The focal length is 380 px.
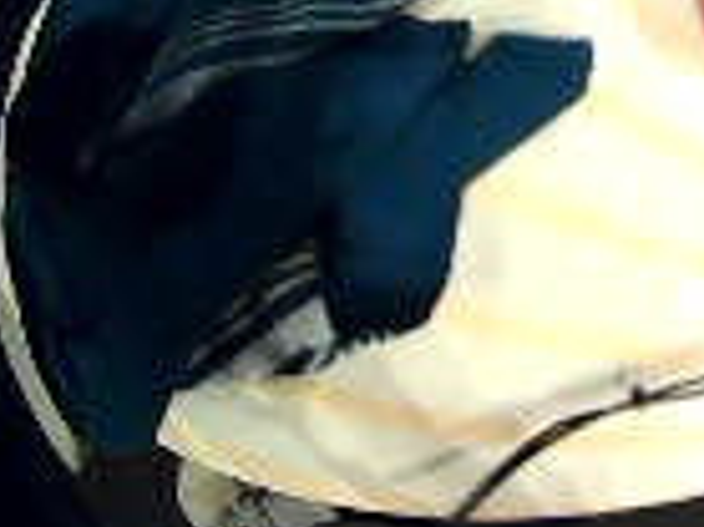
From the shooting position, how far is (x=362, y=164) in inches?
6.21

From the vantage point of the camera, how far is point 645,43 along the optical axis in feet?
0.477

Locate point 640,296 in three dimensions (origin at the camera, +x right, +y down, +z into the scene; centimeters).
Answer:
(16.4, 2.8, 18.7)

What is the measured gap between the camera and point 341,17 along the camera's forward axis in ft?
0.486

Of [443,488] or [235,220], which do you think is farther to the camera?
[443,488]

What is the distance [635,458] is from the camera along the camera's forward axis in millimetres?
229

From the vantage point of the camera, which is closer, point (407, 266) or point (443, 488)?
point (407, 266)

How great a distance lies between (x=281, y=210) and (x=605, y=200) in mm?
162

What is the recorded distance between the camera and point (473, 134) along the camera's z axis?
0.498 feet

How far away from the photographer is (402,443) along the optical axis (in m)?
0.238

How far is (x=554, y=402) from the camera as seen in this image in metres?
0.216

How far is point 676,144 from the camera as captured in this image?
0.516 ft

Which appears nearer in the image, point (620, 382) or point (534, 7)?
point (534, 7)

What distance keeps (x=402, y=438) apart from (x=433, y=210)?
0.149 meters

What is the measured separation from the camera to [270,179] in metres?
0.159

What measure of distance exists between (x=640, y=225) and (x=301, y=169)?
0.181m

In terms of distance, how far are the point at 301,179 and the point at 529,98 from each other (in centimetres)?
10.2

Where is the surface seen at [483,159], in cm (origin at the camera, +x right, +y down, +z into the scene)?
(5.5, -4.5, 15.8)

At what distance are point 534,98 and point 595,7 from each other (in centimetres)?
8.0

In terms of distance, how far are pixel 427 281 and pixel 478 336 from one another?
0.208ft

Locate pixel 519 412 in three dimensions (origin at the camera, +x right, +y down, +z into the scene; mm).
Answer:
(91, 96, 221)
